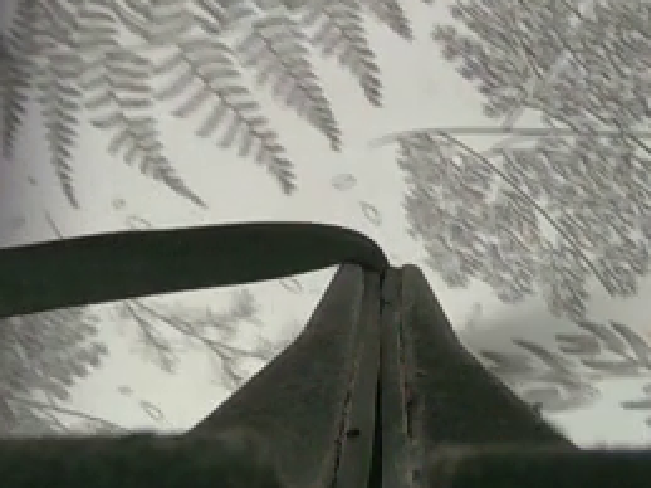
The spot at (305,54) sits 0.29 meters from the camera.
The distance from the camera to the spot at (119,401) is 0.32 meters.
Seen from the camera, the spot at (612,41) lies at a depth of 0.26 meters.
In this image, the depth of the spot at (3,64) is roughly 0.32 meters.
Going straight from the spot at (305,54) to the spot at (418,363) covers 0.20 meters.
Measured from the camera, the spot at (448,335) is 0.11 meters away.
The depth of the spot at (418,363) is 0.10 meters.
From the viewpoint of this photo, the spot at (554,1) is 0.26 meters away.
